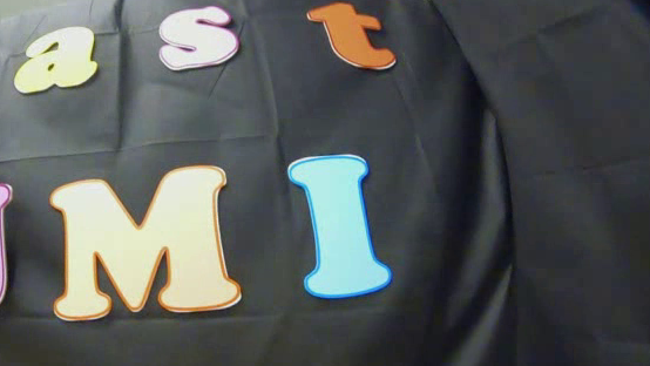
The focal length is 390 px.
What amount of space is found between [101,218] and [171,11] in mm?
684

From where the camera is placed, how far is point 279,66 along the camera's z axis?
0.856m

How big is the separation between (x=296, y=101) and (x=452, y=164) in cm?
37.8

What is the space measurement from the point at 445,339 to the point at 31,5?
162.6 centimetres

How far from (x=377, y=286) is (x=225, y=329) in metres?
0.297

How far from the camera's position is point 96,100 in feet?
2.363

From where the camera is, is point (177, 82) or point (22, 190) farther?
point (177, 82)

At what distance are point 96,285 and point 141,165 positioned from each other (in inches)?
11.19

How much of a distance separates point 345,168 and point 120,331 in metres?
0.565

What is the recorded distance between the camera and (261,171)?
73.2 cm

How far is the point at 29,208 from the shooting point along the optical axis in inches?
22.98

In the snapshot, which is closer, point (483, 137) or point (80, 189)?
point (80, 189)

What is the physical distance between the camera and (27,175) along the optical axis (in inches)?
23.99

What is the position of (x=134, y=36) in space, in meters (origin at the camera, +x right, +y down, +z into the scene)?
(-0.433, -0.458, 0.825)

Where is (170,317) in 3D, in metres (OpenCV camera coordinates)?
(-0.265, 0.267, 0.579)

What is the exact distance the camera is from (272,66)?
2.797 feet

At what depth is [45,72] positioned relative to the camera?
72.7 centimetres

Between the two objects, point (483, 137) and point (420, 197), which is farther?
point (483, 137)

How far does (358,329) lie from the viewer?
0.649 meters

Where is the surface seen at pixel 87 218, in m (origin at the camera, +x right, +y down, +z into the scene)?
(-0.447, 0.063, 0.609)

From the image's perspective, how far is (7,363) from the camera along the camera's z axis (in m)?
0.454
